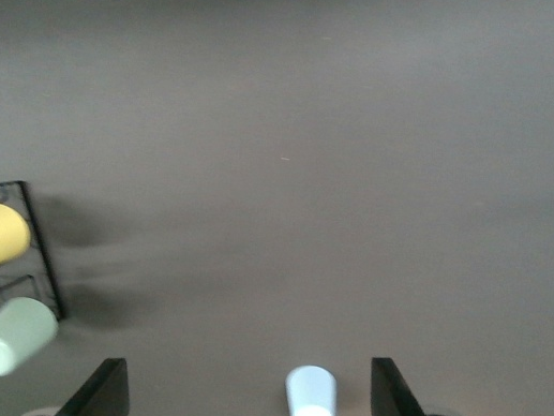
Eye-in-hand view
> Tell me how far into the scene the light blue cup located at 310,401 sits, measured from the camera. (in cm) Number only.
59.8
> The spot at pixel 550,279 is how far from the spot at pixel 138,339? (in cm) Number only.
63.9
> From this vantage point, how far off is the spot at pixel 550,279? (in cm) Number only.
61.6
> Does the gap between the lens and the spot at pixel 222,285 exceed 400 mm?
Yep.
